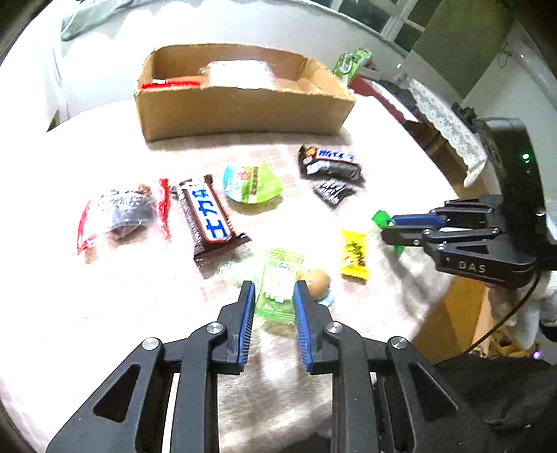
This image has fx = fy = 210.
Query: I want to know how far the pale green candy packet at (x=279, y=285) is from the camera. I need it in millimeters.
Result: 127
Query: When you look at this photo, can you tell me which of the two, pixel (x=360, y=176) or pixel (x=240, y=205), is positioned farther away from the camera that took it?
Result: pixel (x=360, y=176)
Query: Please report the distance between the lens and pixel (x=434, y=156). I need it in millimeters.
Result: 1155
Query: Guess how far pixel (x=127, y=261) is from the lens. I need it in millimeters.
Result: 131
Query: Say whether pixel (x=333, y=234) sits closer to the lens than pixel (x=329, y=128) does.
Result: Yes
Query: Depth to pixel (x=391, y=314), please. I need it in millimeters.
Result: 169
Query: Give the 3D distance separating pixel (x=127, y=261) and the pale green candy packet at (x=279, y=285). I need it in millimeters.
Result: 113
